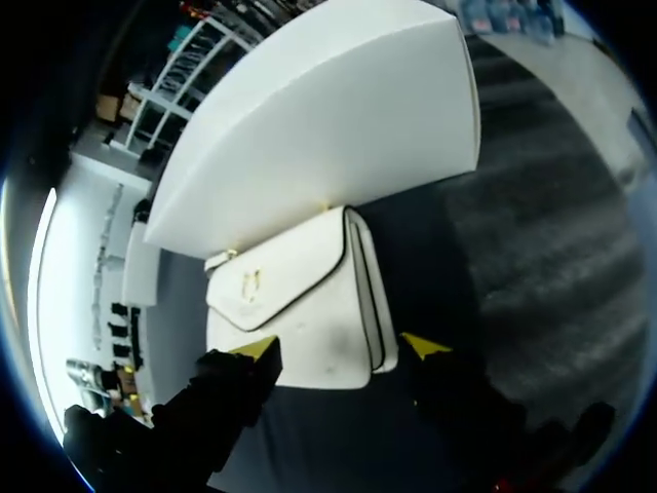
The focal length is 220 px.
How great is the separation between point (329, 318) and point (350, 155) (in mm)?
118

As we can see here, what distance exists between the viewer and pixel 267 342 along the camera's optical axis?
0.098 m

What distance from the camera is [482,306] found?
136 mm

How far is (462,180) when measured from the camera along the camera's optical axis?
6.44 inches

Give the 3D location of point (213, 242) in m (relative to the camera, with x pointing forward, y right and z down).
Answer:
(0.253, -0.166, -0.016)

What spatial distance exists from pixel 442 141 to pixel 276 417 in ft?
1.097

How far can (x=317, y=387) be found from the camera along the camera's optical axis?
0.411ft

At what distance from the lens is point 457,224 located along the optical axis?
160 mm

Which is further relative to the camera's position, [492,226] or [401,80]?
[492,226]

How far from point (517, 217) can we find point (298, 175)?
0.610ft

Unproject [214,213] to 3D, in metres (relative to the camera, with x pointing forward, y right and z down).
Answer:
(0.197, -0.130, -0.044)

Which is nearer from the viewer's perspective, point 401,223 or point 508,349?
point 508,349

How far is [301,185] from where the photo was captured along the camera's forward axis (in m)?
0.179

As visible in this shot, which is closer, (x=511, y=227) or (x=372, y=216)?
(x=511, y=227)

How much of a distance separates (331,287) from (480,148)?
7.36 inches

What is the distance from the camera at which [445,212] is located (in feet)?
0.550

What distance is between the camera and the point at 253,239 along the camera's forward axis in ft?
0.847
